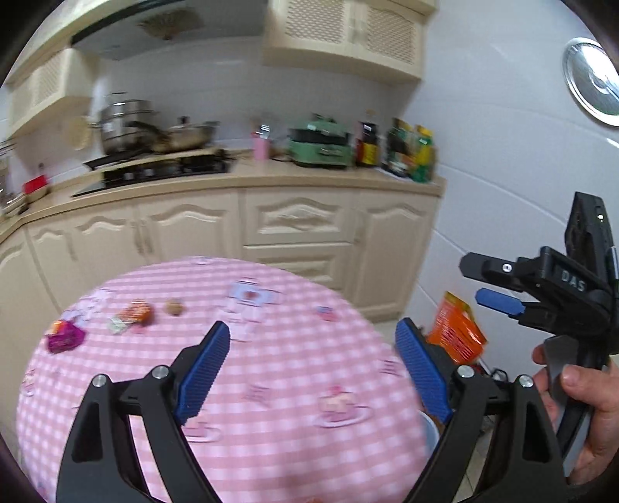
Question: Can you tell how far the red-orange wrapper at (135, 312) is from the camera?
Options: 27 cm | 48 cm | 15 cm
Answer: 27 cm

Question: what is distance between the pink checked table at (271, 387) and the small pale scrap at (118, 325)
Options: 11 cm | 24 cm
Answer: 24 cm

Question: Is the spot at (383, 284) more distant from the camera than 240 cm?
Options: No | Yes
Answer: No

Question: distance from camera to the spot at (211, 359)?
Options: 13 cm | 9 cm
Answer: 9 cm

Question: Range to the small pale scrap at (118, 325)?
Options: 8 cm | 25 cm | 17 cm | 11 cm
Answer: 25 cm

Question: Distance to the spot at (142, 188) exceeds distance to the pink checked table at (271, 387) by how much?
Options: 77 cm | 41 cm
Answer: 41 cm

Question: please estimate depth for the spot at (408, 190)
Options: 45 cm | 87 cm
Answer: 87 cm

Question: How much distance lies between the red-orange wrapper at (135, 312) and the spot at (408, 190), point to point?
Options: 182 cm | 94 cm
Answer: 94 cm

